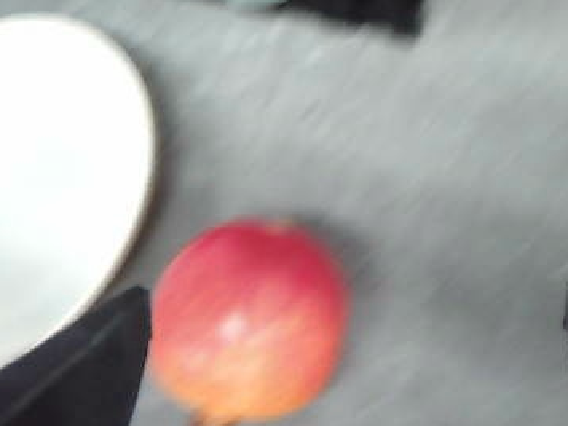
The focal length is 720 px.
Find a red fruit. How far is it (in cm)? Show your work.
Pixel: (249, 305)
Edge pixels: (206, 231), (284, 415)
Size in pixels = sqrt((284 - 206)^2 + (415 - 231)^2) = 200 px
Actual size: about 7.6 cm
Depth = focal length * actual size / size in pixels = 720 * 7.6 / 200 = 27.4 cm
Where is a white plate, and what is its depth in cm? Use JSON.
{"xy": [3, 149], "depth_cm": 41.0}
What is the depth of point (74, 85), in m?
0.412
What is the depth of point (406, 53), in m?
0.373
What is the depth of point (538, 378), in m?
0.293
